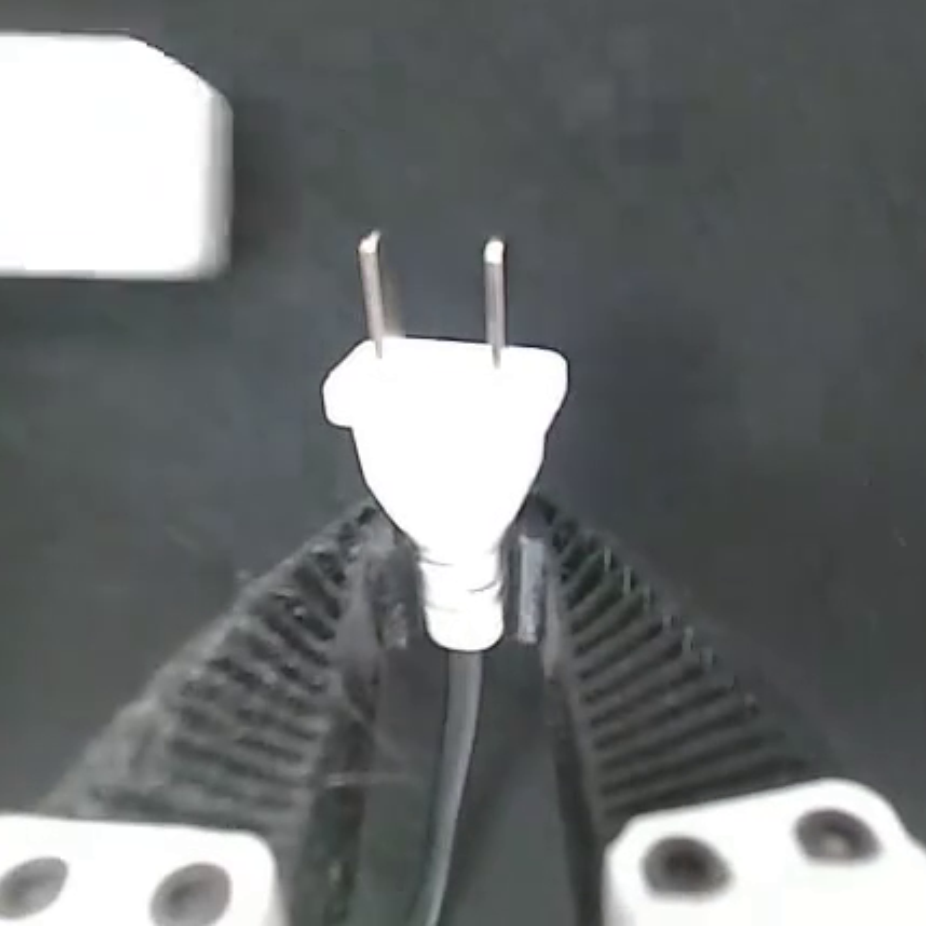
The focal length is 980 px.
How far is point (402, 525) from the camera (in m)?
0.118
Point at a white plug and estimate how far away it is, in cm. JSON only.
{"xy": [447, 428], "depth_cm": 11.4}
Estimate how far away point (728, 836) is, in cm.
7.5
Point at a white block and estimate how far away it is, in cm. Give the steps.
Position in the image: (24, 150)
Opposite edges: (43, 33), (43, 277)
Apparent size = 277 - 33 = 244 px
True size ≈ 3.2 cm
Distance = focal length * true size / apparent size = 980 * 3.2 / 244 = 12.9 cm
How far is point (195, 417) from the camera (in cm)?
15.5
